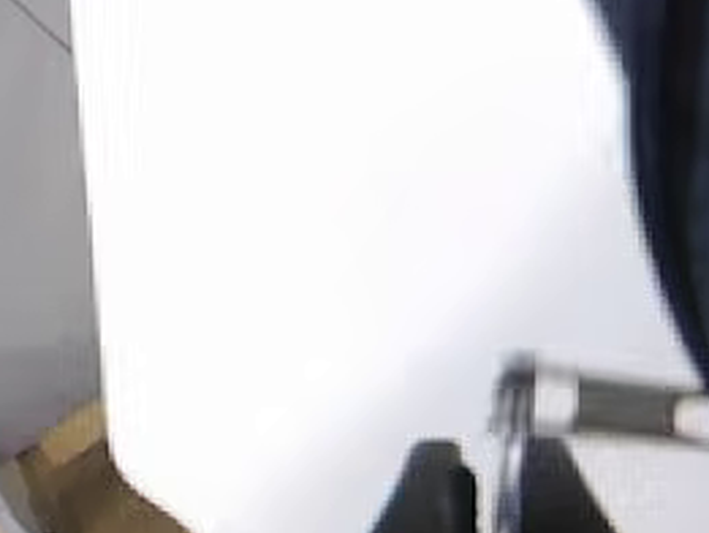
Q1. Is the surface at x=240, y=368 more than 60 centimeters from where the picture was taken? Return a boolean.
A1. false

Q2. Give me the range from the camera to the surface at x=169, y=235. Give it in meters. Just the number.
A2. 0.392

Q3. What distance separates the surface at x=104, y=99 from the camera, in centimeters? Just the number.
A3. 46.7

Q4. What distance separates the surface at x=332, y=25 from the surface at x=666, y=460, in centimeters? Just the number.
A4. 20.5

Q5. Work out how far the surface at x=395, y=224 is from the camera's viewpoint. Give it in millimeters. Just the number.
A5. 334

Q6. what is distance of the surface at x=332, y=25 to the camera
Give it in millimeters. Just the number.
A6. 407

